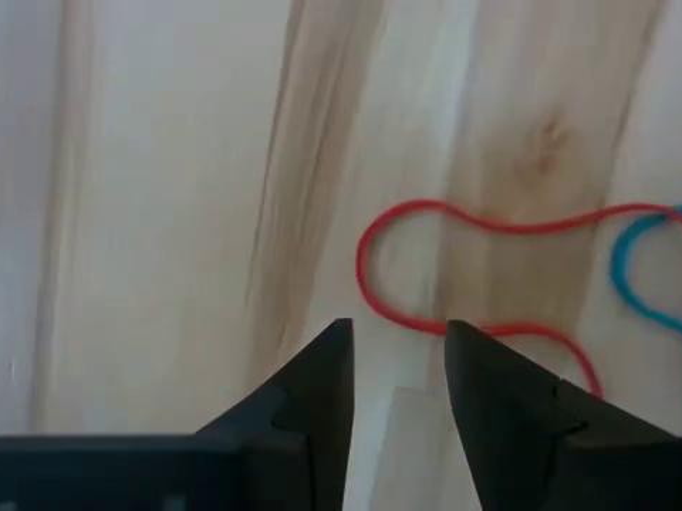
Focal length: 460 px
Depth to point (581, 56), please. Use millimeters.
105 millimeters.
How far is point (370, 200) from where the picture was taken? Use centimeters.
11.5 centimeters.
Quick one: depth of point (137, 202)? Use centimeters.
12.0 centimeters.
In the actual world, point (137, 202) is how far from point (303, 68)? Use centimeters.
5.4 centimeters.
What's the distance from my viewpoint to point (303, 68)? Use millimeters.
111 millimeters.
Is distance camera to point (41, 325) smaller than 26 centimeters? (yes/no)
Yes.
